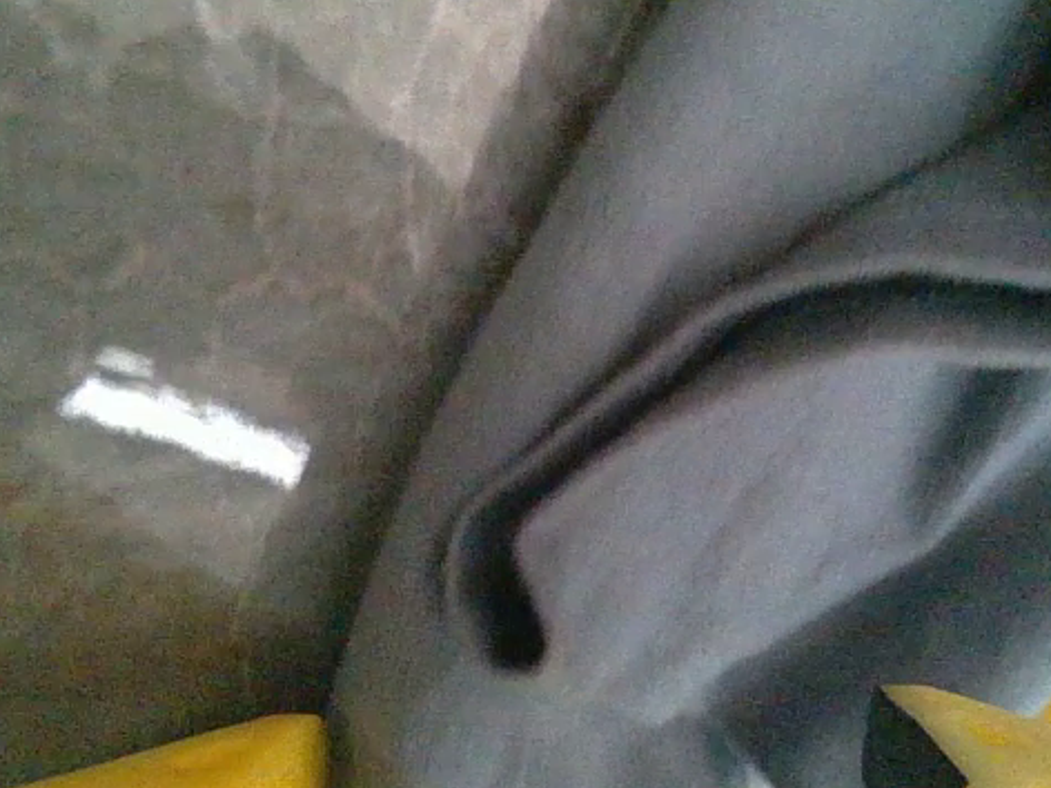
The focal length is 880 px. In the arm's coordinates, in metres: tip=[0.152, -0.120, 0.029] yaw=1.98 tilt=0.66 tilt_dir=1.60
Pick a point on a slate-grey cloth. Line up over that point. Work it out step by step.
Slate-grey cloth: at (1043, 312)
Going straight down, the gripper lands at: (534, 658)
Error right in the picture ≈ 0.061 m
Error up in the picture ≈ 0.031 m
Picture right, in the arm's axes = (cos(yaw), sin(yaw)) = (cos(1.98), sin(1.98)) = (-0.398, 0.917)
Picture up, in the arm's axes = (-sin(yaw), cos(yaw)) = (-0.917, -0.398)
Move = error right × picture right + error up × picture up = 0.061 × (-0.398, 0.917) + 0.031 × (-0.917, -0.398) = (-0.053, 0.044) m
New position = tip + move = (0.152, -0.120) + (-0.053, 0.044) = (0.099, -0.076) m
Distance to move = √((-0.053)² + 0.044²) = 0.069 m
Lined up before the move (within 0.02 m)? 0.069 ≥ 0.02, so no
